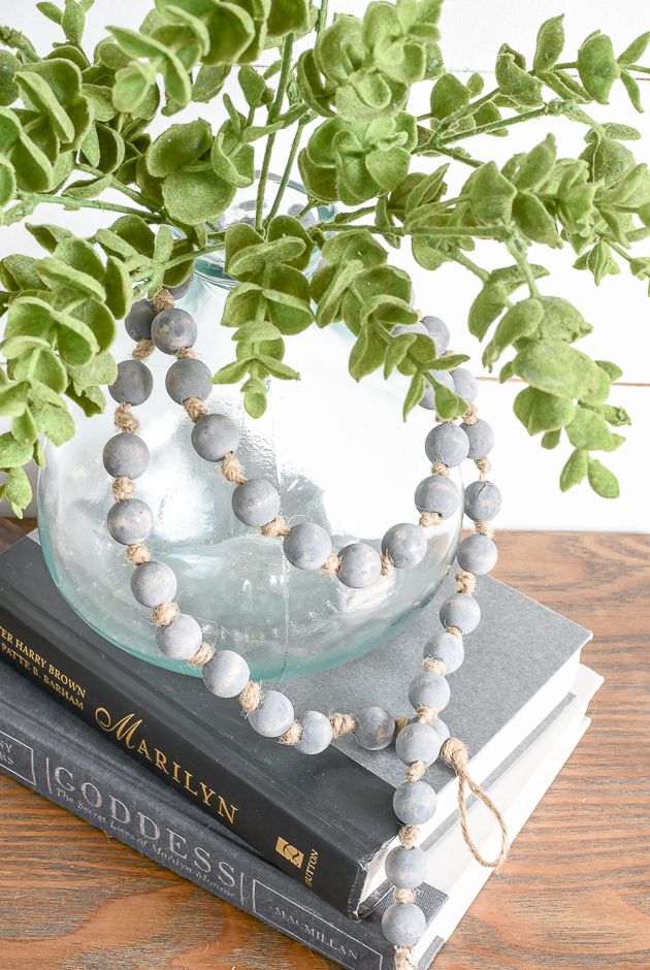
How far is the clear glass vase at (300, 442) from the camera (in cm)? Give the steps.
Edges: (350, 333), (102, 634)
Physical span ≈ 20.0 cm
Span in the image = sqrt((350 - 102)^2 + (634 - 333)^2) = 390 px
Focal length ≈ 960 px
Depth = focal length * physical span / span in the image = 960 * 20.0 / 390 = 49.2 cm
